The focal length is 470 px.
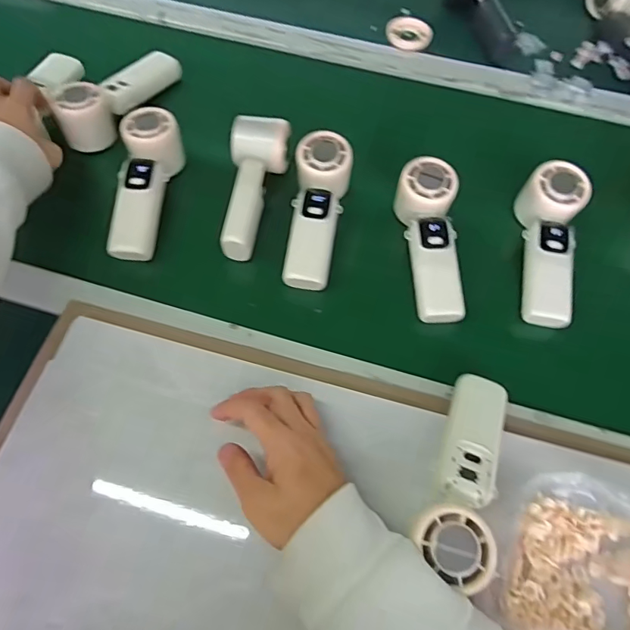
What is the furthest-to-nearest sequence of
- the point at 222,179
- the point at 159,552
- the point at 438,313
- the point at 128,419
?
the point at 222,179
the point at 438,313
the point at 128,419
the point at 159,552

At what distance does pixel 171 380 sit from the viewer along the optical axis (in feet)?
1.38

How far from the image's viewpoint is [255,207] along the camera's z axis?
483 millimetres

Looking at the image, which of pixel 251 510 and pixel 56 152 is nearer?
pixel 251 510

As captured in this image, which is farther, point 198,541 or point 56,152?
point 56,152

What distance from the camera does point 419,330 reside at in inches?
17.98

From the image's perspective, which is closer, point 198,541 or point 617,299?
point 198,541

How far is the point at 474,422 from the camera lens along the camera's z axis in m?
0.38

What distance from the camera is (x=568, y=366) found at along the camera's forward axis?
1.913 ft

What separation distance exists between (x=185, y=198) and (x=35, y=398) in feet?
0.79

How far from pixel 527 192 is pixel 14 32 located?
2.344 feet

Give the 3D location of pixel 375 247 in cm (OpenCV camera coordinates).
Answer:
(6.6, -7.3, 51.1)

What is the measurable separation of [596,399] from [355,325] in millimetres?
321

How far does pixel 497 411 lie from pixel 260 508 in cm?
20.8

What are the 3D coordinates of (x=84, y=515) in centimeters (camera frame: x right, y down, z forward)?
(-18.1, 15.7, 36.9)

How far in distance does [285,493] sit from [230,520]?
0.09 meters

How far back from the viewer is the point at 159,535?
0.36 m

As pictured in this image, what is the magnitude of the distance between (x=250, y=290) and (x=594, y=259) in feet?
1.35

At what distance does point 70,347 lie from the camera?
429mm

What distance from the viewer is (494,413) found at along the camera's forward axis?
0.39 metres

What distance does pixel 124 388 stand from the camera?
412 millimetres

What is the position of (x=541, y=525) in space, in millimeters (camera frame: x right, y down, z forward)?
(173, 160, 360)

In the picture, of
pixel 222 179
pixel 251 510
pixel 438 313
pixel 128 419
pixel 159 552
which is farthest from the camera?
pixel 222 179
